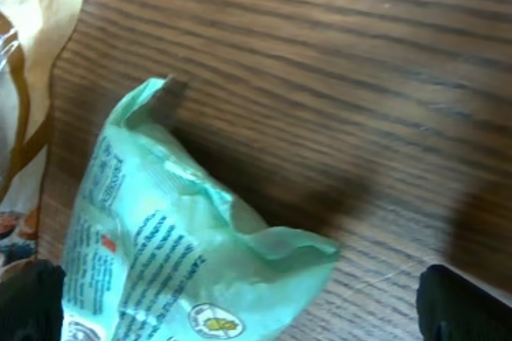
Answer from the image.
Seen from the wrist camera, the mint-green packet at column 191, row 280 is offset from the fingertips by 13 mm left.
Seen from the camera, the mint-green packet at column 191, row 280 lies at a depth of 101 mm.
